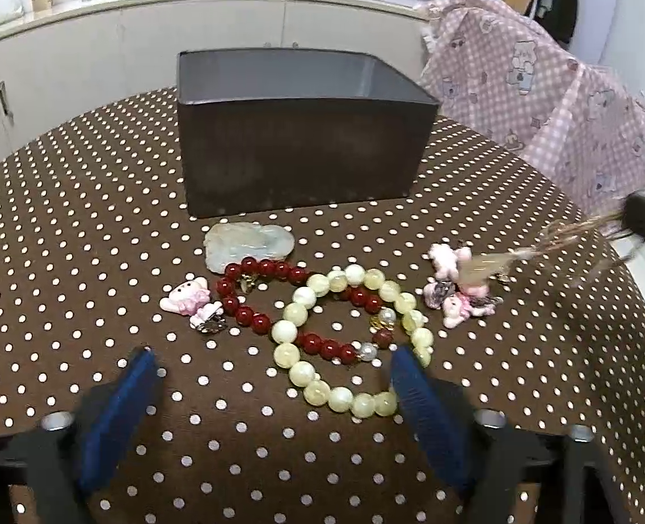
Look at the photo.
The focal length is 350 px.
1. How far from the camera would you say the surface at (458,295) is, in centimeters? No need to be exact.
The camera sees the surface at (458,295) at a depth of 17 cm.
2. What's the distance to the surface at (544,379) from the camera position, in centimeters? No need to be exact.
The z-distance from the camera to the surface at (544,379) is 15 cm.
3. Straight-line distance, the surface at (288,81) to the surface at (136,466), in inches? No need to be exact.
As the crow flies, the surface at (288,81) to the surface at (136,466) is 10 in.
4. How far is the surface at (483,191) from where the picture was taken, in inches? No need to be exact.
The surface at (483,191) sits 10 in from the camera.
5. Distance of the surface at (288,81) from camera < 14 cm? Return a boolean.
false
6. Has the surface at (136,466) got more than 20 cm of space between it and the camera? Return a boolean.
false
